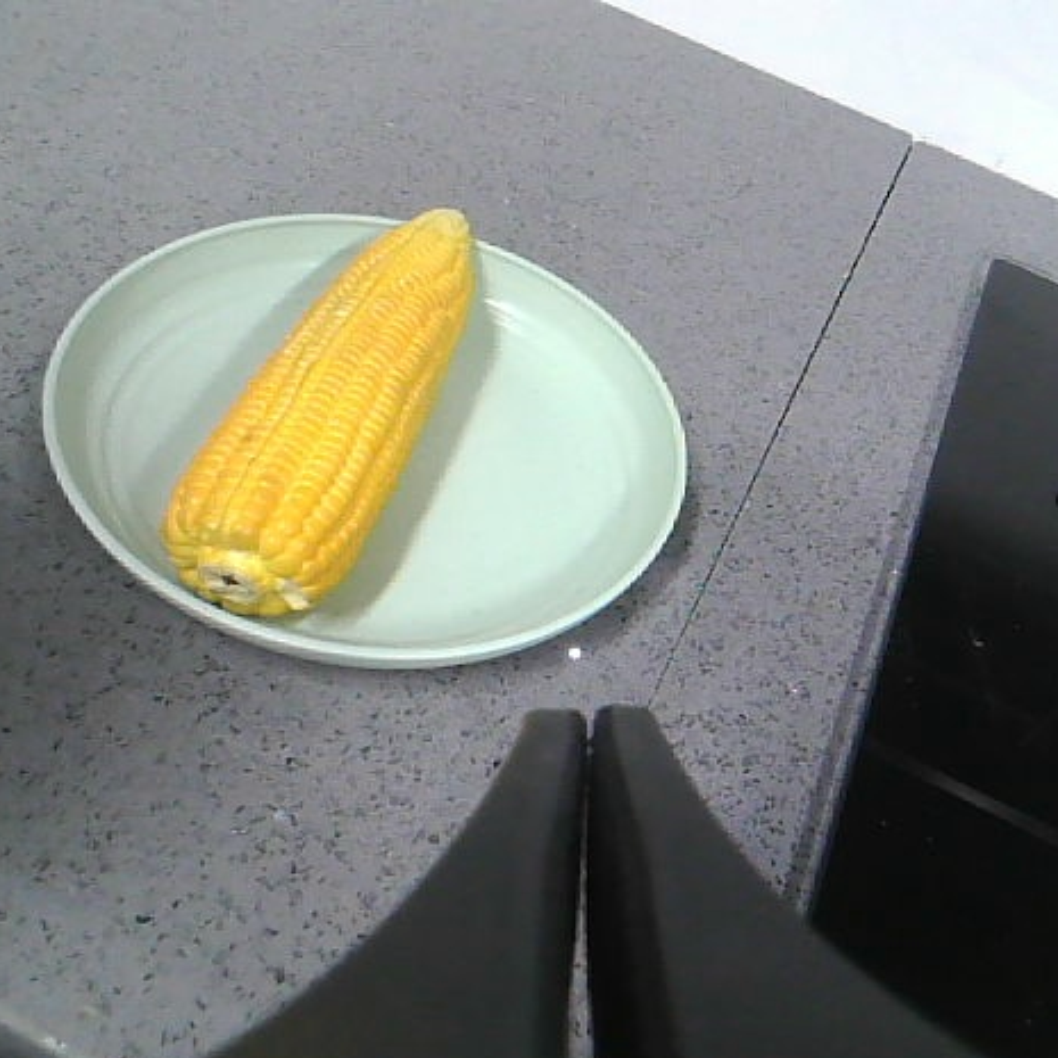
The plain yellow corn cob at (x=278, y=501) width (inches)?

It's about 1.9 in across.

